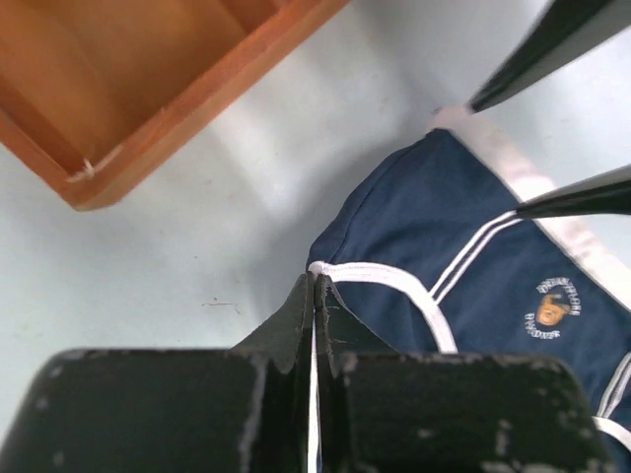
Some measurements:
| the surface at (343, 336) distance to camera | 0.089 metres. |
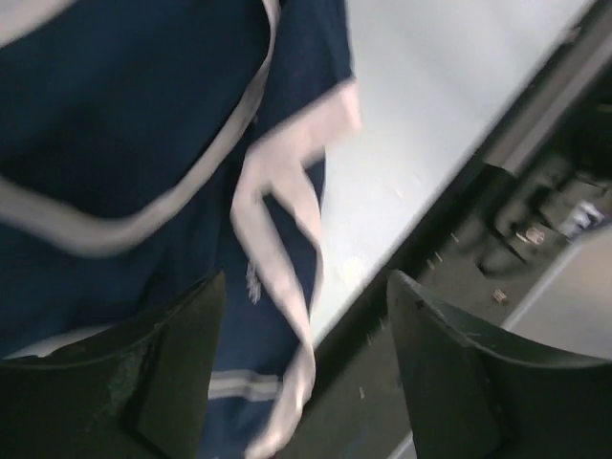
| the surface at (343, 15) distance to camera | 0.140 metres. |
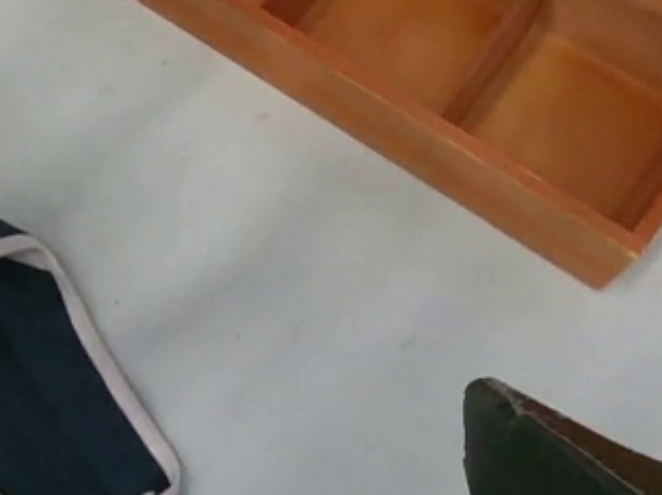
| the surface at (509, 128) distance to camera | 0.377 metres. |
